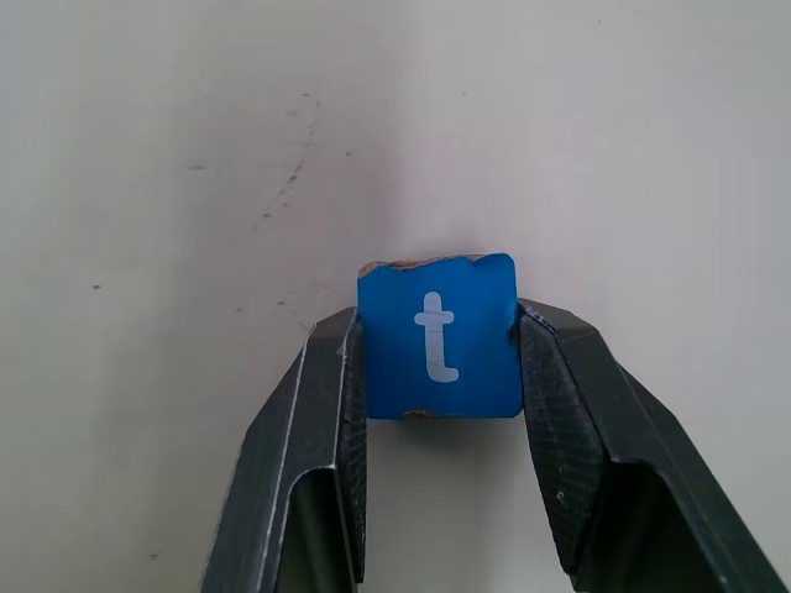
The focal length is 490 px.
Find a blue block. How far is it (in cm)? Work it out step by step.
Position in the image: (438, 318)
Opposite edges: (435, 261), (443, 415)
Span in pixels = sqrt((443 - 435)**2 + (415 - 261)**2) = 154 px
True span ~ 3.0 cm
Depth = focal length * true span / span in pixels = 490 * 3.0 / 154 = 9.5 cm
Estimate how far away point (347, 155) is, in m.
0.115
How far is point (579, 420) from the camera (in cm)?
6.4
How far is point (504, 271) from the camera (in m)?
0.096
